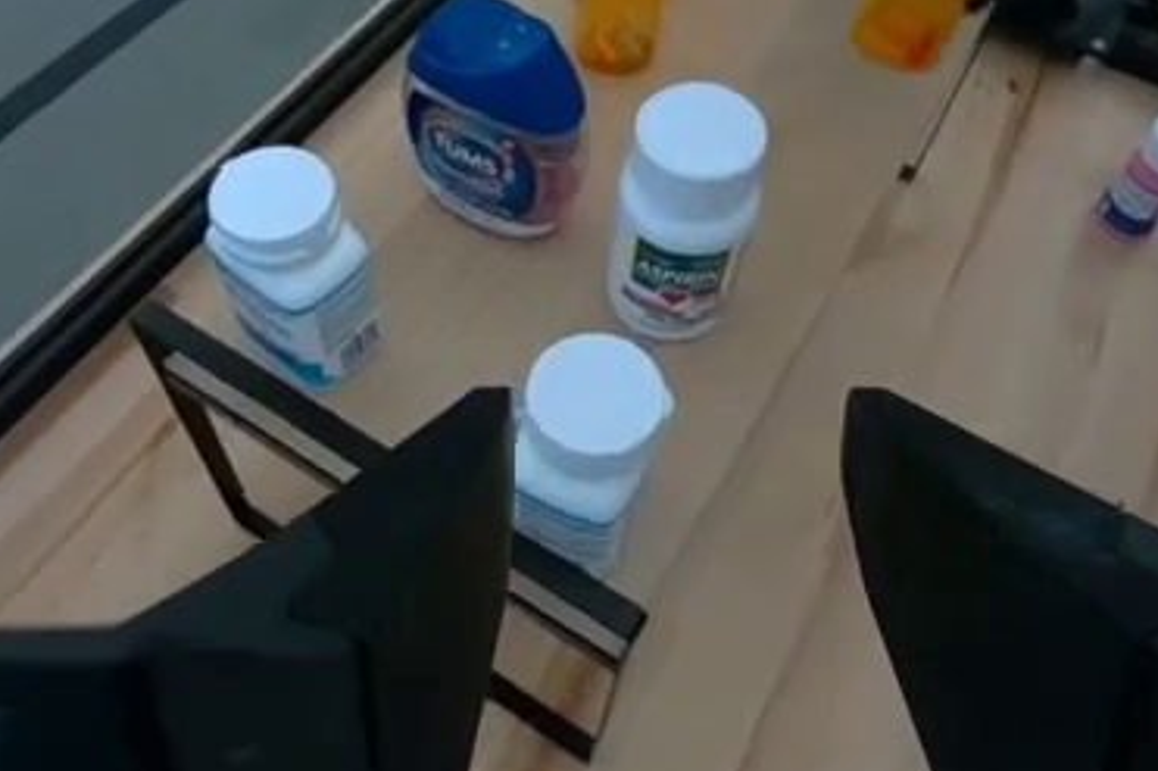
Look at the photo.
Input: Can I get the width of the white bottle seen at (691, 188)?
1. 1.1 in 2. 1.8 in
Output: 2
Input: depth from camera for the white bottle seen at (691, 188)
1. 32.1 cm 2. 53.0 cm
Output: 1
